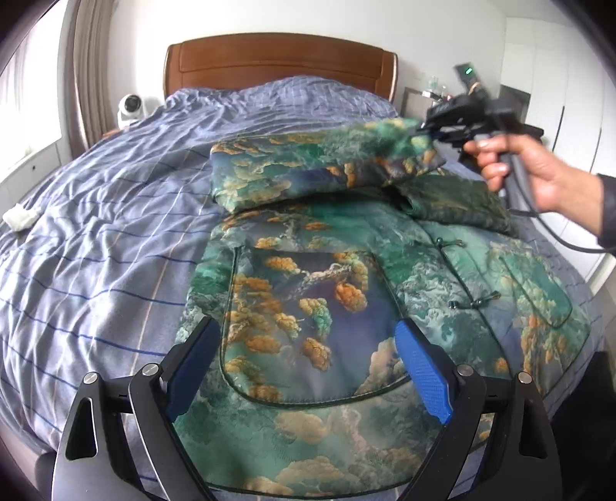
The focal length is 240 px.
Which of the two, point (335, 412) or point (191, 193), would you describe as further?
point (191, 193)

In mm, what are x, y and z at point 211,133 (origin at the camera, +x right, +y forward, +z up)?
(-299, 636, 383)

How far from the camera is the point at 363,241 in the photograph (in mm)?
250

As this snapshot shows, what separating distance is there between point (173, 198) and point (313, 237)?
0.791ft

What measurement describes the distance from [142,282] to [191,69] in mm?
1948

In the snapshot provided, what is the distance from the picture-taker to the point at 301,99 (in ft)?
3.963

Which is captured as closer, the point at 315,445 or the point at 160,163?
the point at 315,445

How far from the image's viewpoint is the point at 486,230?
12.76 inches

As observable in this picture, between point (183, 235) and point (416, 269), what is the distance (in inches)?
10.36

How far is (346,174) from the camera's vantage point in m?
0.295

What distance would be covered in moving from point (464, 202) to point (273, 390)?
422 millimetres

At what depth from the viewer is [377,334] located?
16.5cm

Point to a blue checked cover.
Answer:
(100, 231)

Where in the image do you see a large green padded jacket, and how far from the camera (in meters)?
(347,293), 0.194 meters

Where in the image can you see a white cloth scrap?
[19,220]

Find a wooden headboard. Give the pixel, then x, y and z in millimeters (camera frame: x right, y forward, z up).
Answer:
[277, 66], at (-216, 1351, 1404)

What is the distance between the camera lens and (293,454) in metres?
0.099

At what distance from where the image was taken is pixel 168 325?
0.173 metres

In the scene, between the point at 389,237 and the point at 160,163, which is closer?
the point at 389,237

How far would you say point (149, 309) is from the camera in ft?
0.588

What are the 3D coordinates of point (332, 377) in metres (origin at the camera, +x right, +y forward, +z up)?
(0.016, 0.138, -0.078)
